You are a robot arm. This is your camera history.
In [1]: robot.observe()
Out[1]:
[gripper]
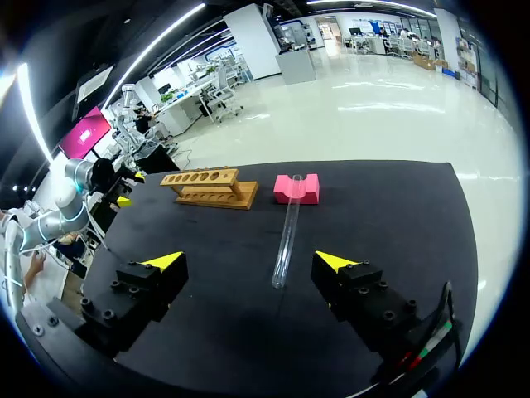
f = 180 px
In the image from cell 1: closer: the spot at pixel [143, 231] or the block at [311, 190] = block at [311, 190]
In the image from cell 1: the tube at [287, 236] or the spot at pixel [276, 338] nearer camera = spot at pixel [276, 338]
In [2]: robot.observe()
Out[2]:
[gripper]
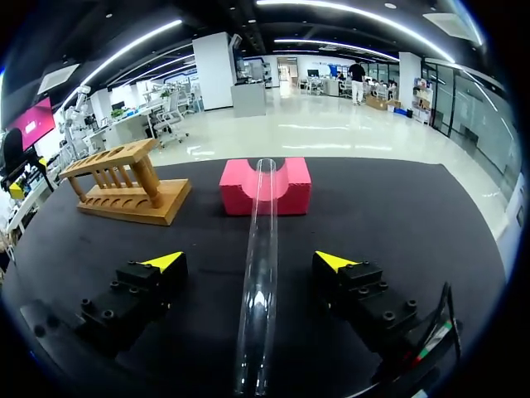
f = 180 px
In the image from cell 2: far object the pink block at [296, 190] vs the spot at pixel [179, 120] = spot at pixel [179, 120]
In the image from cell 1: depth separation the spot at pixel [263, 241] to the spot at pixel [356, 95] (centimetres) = 182.3
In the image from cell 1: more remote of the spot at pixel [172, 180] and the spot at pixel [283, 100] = spot at pixel [283, 100]
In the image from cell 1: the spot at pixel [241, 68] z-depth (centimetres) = 434.4
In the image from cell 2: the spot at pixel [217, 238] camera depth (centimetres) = 15.1
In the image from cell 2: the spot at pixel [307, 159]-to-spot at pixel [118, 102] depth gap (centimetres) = 411.3
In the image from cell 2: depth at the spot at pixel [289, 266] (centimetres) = 12.3
